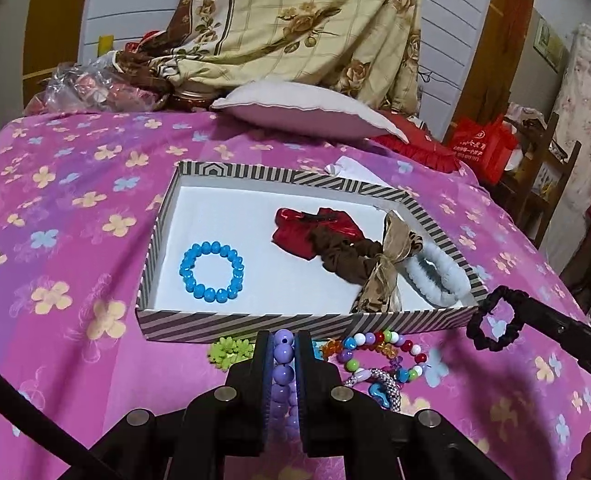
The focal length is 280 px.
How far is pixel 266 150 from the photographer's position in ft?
1.669

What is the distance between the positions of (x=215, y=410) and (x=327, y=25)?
3.589ft

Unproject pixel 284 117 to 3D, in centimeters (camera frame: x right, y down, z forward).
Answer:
(-2.0, -24.3, 52.2)

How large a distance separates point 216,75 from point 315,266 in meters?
0.750

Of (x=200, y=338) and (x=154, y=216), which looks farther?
(x=154, y=216)

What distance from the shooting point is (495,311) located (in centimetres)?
29.3

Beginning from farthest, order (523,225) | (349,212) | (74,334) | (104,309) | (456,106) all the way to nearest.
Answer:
(456,106), (523,225), (349,212), (104,309), (74,334)

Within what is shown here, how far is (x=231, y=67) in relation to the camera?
78.9 centimetres

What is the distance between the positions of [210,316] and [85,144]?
0.473 m

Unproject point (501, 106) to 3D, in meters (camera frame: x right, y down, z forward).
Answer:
(1.070, -0.725, 1.066)

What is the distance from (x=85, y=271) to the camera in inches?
7.91

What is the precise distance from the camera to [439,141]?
1.298 meters

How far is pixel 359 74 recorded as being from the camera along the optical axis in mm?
902

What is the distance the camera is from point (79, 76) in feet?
1.976

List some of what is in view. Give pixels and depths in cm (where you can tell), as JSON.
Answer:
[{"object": "purple bead bracelet", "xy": [284, 372]}, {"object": "blue bead bracelet", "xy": [212, 271]}, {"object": "striped shallow box", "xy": [239, 326], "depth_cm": 17.3}, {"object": "brown scrunchie", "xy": [343, 252], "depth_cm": 27.4}, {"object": "silver rope bracelet", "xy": [382, 381]}, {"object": "black scrunchie", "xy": [495, 326], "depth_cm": 27.5}]

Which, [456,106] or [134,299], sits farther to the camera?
[456,106]

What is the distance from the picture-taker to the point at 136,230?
0.256 meters

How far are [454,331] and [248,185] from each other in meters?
0.301
